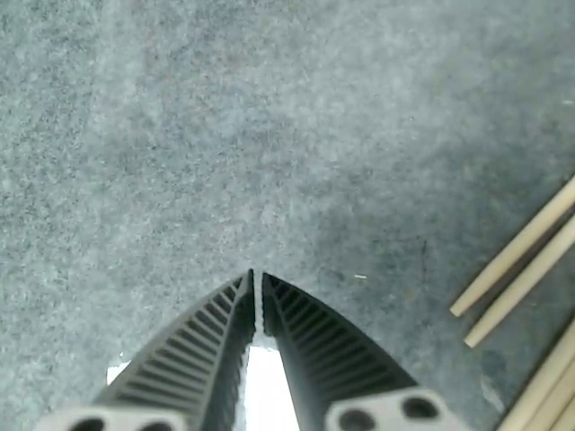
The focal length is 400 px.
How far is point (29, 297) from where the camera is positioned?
19.9cm

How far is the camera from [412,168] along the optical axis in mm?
157

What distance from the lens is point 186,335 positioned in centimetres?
9.9

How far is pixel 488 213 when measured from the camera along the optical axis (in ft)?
0.488

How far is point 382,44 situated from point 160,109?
10.3 centimetres

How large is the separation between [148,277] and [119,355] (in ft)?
0.123

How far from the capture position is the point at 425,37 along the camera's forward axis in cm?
16.1

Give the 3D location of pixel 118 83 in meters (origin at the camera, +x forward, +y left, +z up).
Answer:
(0.197, 0.081, 0.064)

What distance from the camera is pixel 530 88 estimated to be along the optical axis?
149 millimetres

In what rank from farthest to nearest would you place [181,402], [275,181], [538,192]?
1. [275,181]
2. [538,192]
3. [181,402]

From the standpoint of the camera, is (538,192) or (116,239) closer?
(538,192)

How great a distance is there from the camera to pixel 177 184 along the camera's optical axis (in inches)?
7.23

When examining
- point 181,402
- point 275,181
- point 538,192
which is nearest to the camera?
point 181,402

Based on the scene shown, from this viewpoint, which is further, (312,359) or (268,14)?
(268,14)

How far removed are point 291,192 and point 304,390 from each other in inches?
3.78

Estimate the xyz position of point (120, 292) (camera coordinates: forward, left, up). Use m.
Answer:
(0.186, 0.075, -0.035)

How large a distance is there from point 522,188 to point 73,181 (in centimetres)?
19.6

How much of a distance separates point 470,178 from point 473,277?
3.6 cm

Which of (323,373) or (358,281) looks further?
(358,281)

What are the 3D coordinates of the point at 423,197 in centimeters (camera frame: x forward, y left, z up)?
(15.5, -5.3, 0.7)

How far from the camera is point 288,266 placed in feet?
0.546

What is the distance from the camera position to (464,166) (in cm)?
15.3

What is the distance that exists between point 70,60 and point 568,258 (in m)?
0.237
